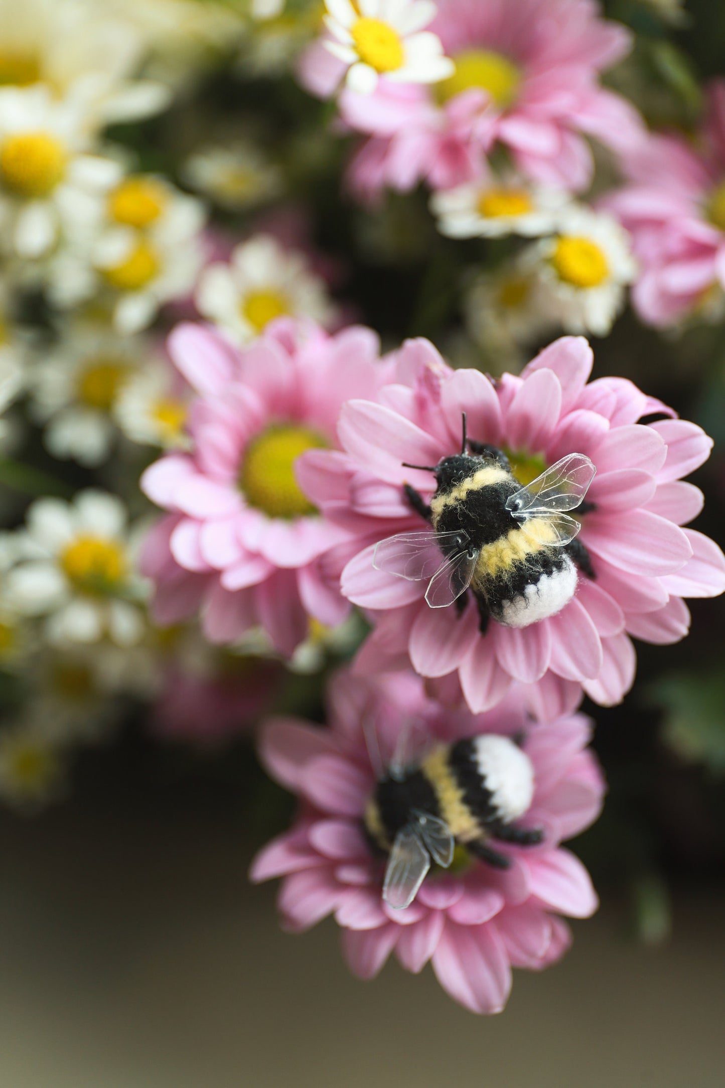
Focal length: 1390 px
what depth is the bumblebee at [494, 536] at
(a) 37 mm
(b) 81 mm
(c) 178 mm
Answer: (c) 178 mm
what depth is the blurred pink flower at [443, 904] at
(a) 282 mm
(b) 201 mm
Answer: (b) 201 mm
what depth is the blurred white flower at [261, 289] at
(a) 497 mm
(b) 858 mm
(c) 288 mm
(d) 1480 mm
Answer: (c) 288 mm
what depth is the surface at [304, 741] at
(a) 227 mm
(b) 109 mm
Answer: (a) 227 mm
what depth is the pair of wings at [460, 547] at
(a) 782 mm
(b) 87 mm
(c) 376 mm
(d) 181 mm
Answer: (d) 181 mm
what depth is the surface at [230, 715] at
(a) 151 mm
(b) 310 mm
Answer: (b) 310 mm
